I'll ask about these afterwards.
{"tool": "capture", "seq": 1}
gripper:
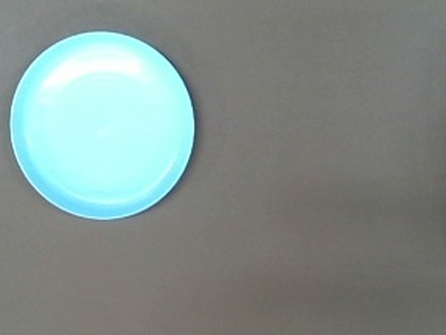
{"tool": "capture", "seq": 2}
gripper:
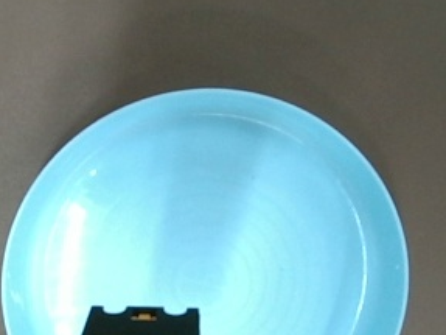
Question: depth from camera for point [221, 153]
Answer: 27.1 centimetres

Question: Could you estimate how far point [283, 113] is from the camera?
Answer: 26.4 centimetres

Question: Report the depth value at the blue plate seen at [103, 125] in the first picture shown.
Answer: 60.9 centimetres

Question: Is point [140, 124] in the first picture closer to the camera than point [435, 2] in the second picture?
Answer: nope

